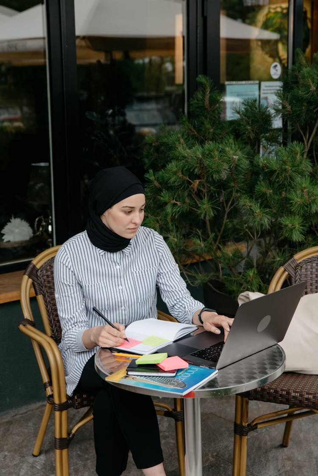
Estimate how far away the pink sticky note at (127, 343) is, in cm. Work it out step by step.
Endpoints: (117, 347), (136, 340)
Real size ≈ 7.0 cm
Size in the image = √((136 − 117)² + (347 − 340)²) = 20 px
Focal length ≈ 590 px
Depth = focal length × real size ÷ size in the image = 590 × 7.0 ÷ 20 = 206.5 cm
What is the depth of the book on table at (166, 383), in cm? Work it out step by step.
Endpoints: (120, 384), (216, 370)
Real size ≈ 28.3 cm
Size in the image = √((216 − 120)² + (384 − 370)²) = 97 px
Depth = focal length × real size ÷ size in the image = 590 × 28.3 ÷ 97 = 172.1 cm
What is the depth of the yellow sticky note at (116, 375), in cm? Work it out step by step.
Endpoints: (105, 380), (126, 368)
Real size ≈ 7.2 cm
Size in the image = √((126 − 105)² + (380 − 368)²) = 24 px
Depth = focal length × real size ÷ size in the image = 590 × 7.2 ÷ 24 = 177.0 cm
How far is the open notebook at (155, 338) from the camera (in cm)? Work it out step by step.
Endpoints: (125, 329), (196, 329)
Real size ≈ 24.7 cm
Size in the image = 196 − 125 = 71 px
Depth = focal length × real size ÷ size in the image = 590 × 24.7 ÷ 71 = 205.3 cm
